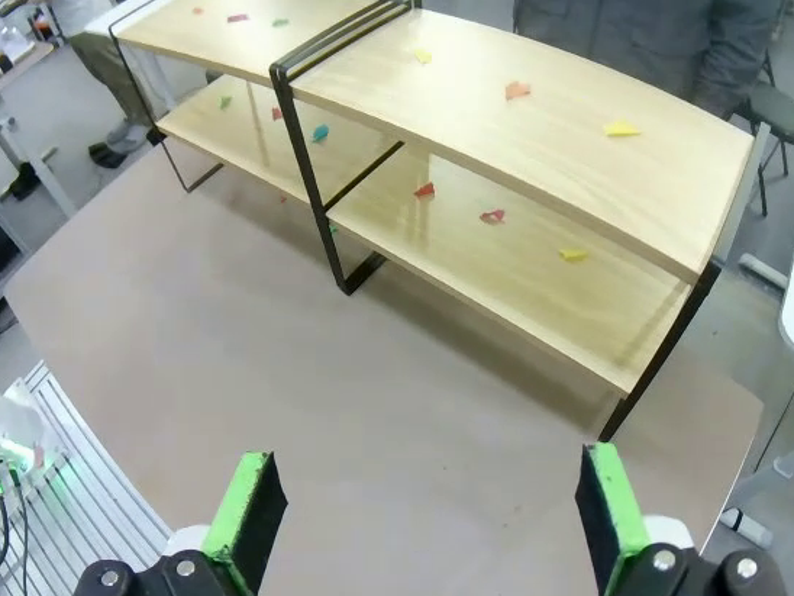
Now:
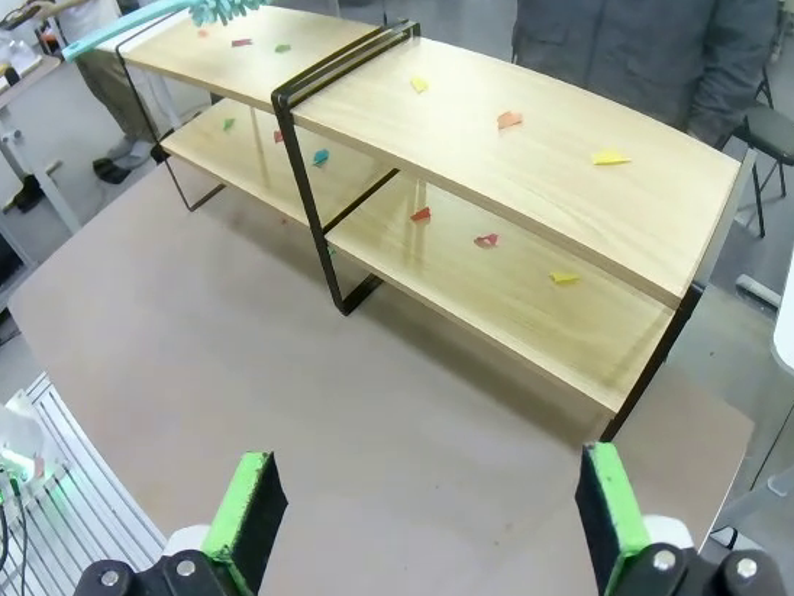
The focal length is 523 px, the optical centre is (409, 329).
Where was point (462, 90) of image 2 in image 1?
[467, 61]
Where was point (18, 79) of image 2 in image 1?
[11, 65]
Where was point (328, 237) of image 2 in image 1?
[329, 214]
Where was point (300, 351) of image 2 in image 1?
[302, 332]
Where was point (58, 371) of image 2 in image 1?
[56, 359]
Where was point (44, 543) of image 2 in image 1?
[45, 533]
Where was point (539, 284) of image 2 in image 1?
[547, 261]
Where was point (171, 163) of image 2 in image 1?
[167, 144]
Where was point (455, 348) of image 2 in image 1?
[460, 327]
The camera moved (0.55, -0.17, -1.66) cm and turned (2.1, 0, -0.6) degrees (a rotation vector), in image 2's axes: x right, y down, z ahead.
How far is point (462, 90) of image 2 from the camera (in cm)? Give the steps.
Same point in image 1: (467, 61)
Lens distortion: too large to triangulate
Depth by eye ≈ 47.6 cm
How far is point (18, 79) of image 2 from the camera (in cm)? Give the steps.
Same point in image 1: (11, 65)
Lens distortion: too large to triangulate
Depth by eye ≈ 153.0 cm
